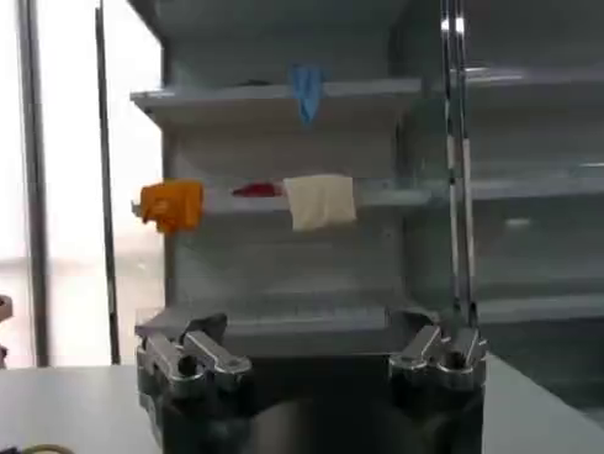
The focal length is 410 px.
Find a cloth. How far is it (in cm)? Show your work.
Location: (319, 194)
Endpoints: (290, 205), (353, 197)
Span in pixels = sqrt((353 - 290)**2 + (205 - 197)**2) = 64 px
Real span ~ 18.7 cm
Depth = focal length * real span / span in pixels = 410 * 18.7 / 64 = 119.8 cm
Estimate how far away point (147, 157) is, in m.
1.789
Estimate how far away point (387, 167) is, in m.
1.576
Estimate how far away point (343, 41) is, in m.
1.584
